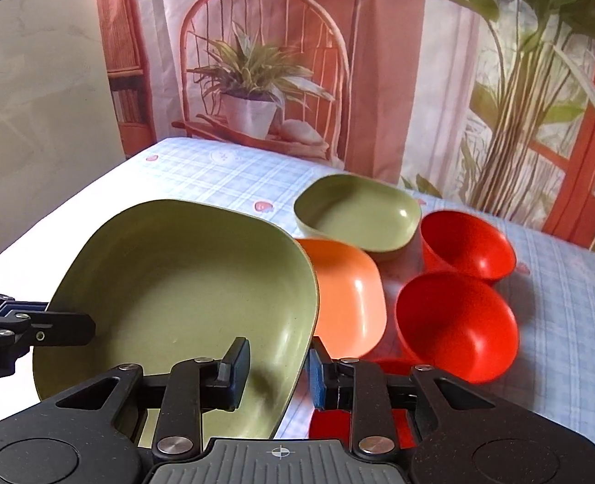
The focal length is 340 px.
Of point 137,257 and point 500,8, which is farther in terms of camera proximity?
point 500,8

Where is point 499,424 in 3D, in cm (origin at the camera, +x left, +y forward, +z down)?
(-4.3, 5.5, 3.7)

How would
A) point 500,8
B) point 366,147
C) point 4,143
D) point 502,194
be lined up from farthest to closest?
point 4,143
point 366,147
point 502,194
point 500,8

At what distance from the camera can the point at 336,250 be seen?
36.3cm

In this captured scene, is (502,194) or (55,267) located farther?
(502,194)

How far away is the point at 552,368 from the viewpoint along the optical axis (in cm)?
27.2

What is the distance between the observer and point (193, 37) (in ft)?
2.13

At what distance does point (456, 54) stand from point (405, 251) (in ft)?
1.11

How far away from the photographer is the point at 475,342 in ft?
0.96

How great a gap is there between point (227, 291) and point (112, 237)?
0.07 meters

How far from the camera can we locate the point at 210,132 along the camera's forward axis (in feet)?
2.62

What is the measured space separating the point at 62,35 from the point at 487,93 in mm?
1166

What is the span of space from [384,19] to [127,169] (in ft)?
1.69

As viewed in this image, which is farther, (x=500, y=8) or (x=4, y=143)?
(x=4, y=143)

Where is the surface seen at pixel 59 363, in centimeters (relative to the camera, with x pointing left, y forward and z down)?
(12.1, 13.6, 6.1)

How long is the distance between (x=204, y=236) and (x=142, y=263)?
4.0cm

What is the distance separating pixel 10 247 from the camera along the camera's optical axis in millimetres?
408

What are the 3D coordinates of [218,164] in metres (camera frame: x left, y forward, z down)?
(0.135, 0.573, -0.134)

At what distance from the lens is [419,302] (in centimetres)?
30.4

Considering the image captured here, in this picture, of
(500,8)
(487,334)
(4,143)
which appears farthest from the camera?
(4,143)

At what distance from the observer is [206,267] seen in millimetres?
181

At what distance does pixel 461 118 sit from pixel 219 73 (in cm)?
50.4

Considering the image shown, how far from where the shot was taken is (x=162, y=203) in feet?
0.58
